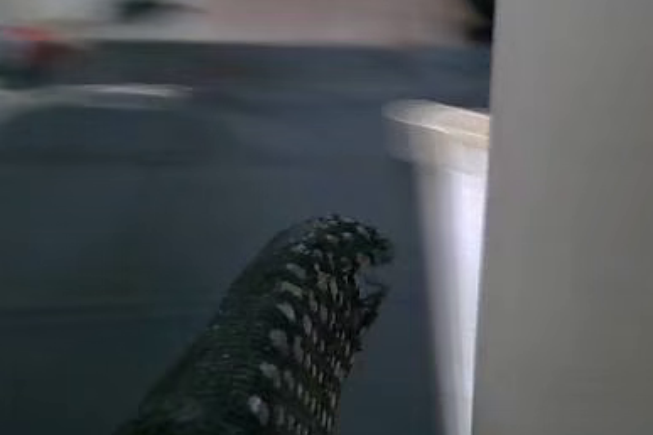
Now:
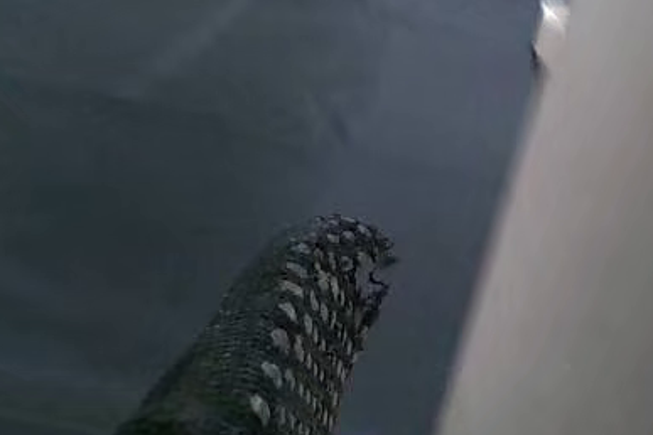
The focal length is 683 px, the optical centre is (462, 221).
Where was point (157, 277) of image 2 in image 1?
out of view
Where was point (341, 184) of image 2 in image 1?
hidden
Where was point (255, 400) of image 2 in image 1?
on the gripper
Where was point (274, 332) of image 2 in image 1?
on the gripper
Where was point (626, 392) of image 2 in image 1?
out of view
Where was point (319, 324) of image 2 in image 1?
on the gripper
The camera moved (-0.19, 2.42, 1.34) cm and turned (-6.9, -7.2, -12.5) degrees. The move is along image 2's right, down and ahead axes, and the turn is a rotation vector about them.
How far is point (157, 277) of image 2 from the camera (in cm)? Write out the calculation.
Same point in image 1: out of view, so can't triangulate
Depth ≈ 29.5 cm
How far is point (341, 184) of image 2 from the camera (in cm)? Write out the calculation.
Same point in image 1: hidden, so can't triangulate
Depth ≈ 37.9 cm
